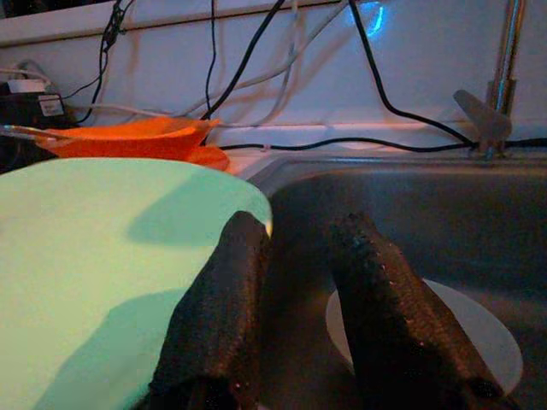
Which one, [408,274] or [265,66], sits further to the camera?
[265,66]

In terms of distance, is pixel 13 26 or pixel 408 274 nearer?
pixel 408 274

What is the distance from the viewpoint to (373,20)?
434 mm

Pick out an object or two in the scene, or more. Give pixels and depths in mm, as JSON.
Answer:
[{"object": "tap", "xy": [503, 51], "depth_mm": 366}]

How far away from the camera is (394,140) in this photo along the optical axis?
18.41 inches

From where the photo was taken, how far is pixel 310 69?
48.3 cm

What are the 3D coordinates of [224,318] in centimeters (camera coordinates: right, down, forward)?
(-0.8, 2.1, 6.1)

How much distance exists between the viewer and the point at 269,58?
49.2 cm

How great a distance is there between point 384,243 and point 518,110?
18.34 inches

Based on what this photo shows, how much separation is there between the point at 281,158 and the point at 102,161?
25.9 centimetres

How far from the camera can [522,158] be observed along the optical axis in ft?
1.26

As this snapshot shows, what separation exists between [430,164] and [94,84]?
57.4cm

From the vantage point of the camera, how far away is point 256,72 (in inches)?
19.94

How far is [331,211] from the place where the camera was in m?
0.41

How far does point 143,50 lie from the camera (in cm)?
55.4

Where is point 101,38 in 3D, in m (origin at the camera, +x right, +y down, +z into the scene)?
(-0.287, -0.274, 0.569)

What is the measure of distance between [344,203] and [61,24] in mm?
556

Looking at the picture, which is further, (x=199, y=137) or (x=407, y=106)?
(x=407, y=106)
